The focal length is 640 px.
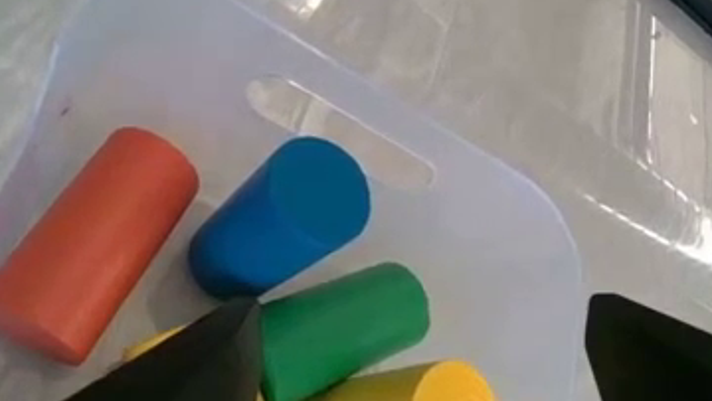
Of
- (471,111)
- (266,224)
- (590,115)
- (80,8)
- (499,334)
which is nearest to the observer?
(266,224)

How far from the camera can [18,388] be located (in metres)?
0.167

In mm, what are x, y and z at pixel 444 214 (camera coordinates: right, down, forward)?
(37, 6, 270)

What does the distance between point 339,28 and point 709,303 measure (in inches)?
9.82

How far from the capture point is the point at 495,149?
11.89 inches

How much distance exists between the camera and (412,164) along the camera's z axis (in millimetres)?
271

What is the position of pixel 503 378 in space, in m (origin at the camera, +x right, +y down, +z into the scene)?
(0.059, 0.071, 0.255)

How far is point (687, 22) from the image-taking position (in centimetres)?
45.9

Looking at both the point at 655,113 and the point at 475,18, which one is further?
the point at 655,113

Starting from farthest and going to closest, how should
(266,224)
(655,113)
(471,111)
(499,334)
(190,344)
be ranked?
(655,113), (471,111), (499,334), (266,224), (190,344)

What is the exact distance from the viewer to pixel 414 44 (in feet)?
0.981

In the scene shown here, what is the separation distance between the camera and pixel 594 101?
1.180ft

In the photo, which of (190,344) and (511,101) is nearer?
(190,344)

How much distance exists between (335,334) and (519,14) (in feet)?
0.775

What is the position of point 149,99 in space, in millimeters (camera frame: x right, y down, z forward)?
(-70, -34, 218)

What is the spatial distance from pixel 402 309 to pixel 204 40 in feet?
0.402

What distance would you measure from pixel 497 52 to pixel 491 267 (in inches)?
4.67

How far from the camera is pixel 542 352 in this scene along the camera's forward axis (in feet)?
0.892

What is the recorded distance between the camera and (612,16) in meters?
0.404

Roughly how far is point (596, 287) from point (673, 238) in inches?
3.17

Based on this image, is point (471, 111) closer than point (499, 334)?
No

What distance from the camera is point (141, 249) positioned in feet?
0.545

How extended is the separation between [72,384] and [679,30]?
0.440 meters
